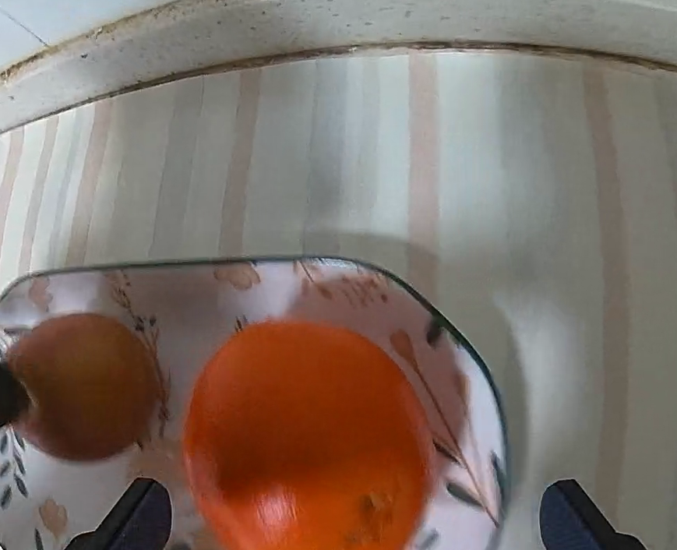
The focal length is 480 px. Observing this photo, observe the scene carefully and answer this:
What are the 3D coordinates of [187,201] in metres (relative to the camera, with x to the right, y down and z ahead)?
(-0.073, -0.037, 0.225)

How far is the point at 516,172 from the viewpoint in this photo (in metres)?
0.195

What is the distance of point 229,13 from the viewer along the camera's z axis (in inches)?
7.82

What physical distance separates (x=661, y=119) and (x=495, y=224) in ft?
0.345

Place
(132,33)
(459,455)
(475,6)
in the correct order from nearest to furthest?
(459,455) → (475,6) → (132,33)

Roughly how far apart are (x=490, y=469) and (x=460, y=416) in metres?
0.022

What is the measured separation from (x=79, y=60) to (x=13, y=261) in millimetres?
125

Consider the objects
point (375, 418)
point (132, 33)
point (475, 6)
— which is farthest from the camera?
point (132, 33)

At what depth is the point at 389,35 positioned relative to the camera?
8.39 inches

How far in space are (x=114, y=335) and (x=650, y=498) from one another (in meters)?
0.229

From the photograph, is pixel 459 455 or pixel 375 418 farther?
pixel 459 455

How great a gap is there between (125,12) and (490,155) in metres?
0.191

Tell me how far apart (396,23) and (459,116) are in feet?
0.177

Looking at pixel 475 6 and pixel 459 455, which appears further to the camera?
pixel 475 6

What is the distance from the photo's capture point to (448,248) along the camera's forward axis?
195 millimetres

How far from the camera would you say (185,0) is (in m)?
0.200

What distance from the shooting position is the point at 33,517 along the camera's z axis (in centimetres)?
19.9

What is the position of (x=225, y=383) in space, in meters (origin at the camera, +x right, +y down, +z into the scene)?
(-0.030, 0.028, 0.122)

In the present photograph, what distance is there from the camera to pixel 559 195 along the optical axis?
18.9cm

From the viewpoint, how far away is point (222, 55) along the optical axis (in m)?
0.230

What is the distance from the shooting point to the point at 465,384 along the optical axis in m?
0.159

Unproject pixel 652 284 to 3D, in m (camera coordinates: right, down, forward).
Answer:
(0.132, -0.001, 0.174)

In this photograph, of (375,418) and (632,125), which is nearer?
(375,418)
